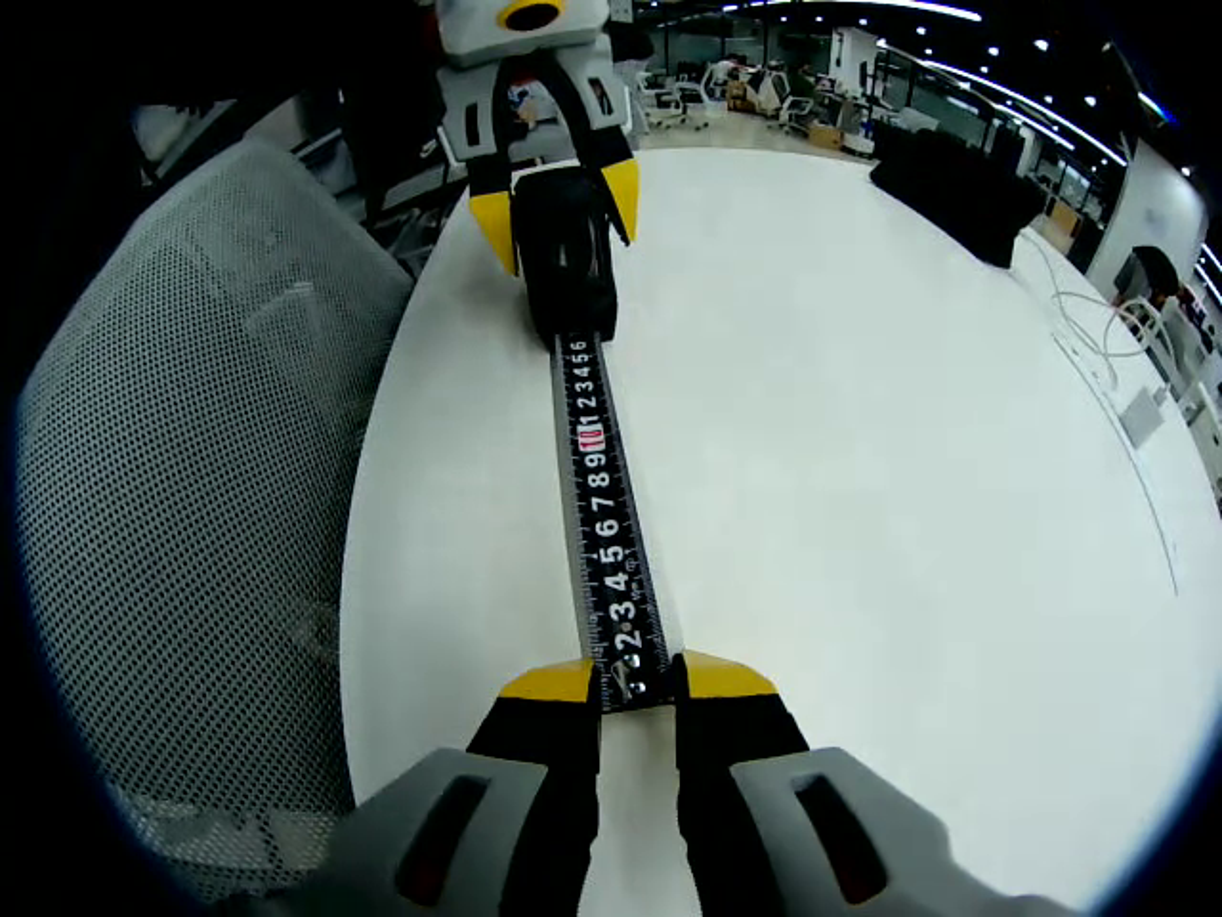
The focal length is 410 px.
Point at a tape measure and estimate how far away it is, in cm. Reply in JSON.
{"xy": [617, 602], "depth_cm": 12.7}
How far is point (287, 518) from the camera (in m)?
0.147
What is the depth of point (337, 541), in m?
0.175
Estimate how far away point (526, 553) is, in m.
0.152
